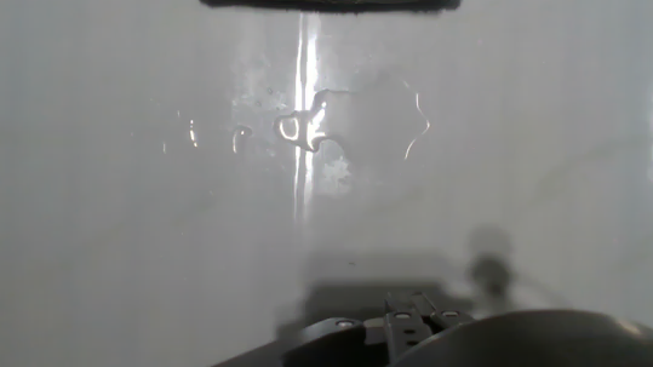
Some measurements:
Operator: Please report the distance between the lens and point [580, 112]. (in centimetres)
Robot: 40.8cm from the camera.
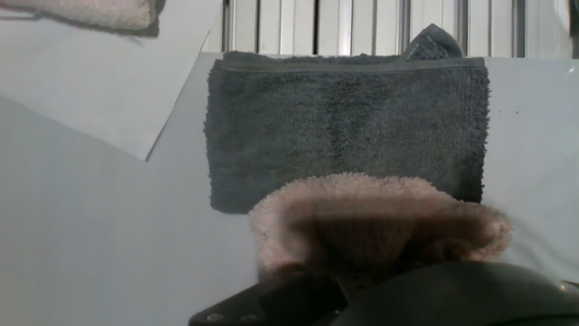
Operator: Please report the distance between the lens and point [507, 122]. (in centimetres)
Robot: 31.9cm from the camera.
